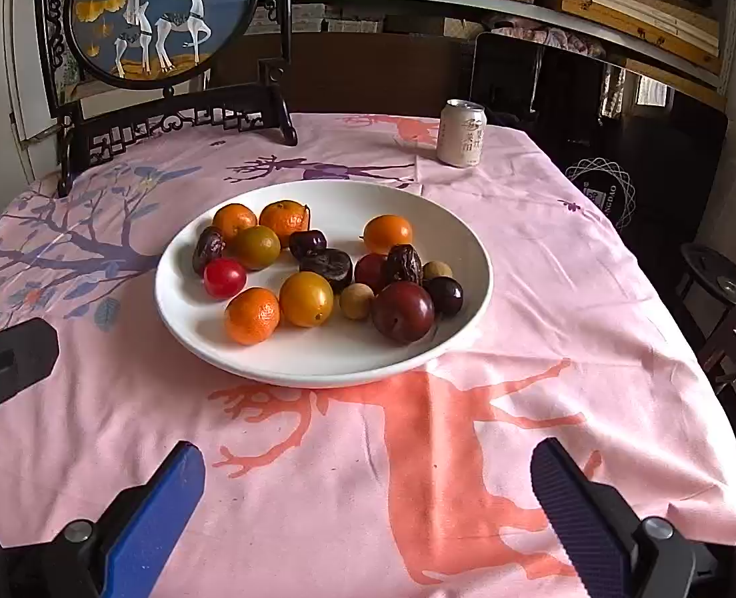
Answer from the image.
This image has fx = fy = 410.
Q1. Need depth of the spot at pixel 370,575 from the camera. Round it. Write numbers in words.
A1. Sixteen centimetres

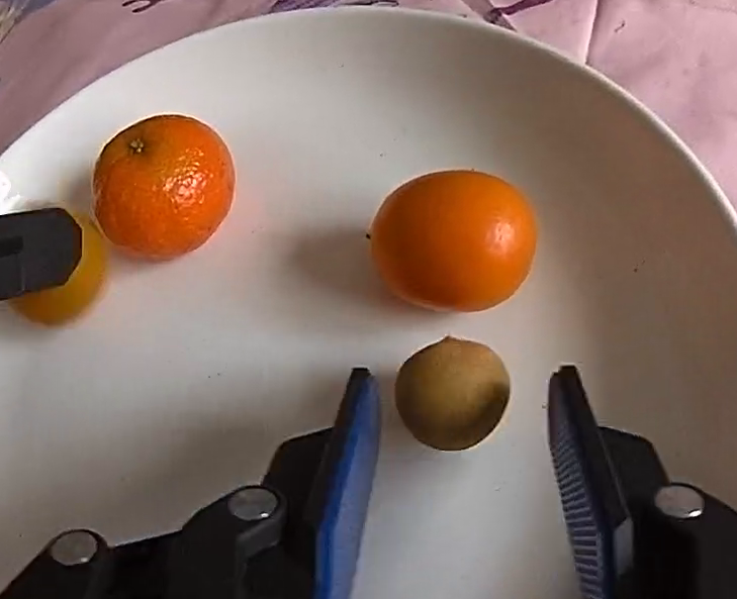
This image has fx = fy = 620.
Q2. Need depth of the spot at pixel 725,227 from the camera. Round it. Write numbers in words.
A2. Thirteen centimetres

